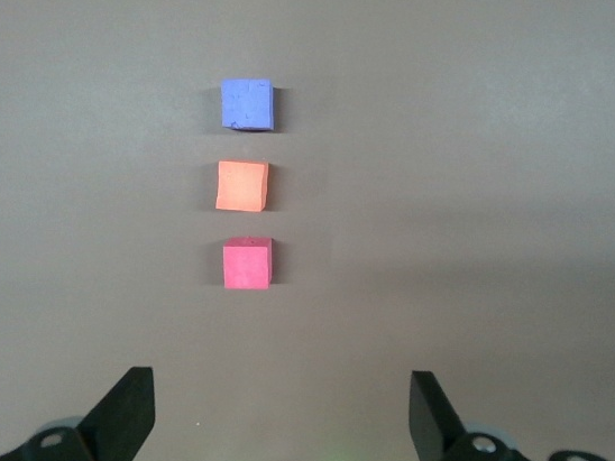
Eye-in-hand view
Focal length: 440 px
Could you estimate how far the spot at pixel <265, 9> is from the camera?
Approx. 0.581 metres.
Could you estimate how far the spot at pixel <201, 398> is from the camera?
Approx. 0.681 metres.
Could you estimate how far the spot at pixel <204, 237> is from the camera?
Approx. 0.636 metres.
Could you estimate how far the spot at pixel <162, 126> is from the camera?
Approx. 0.608 metres.
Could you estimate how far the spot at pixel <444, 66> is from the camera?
Approx. 0.595 metres.
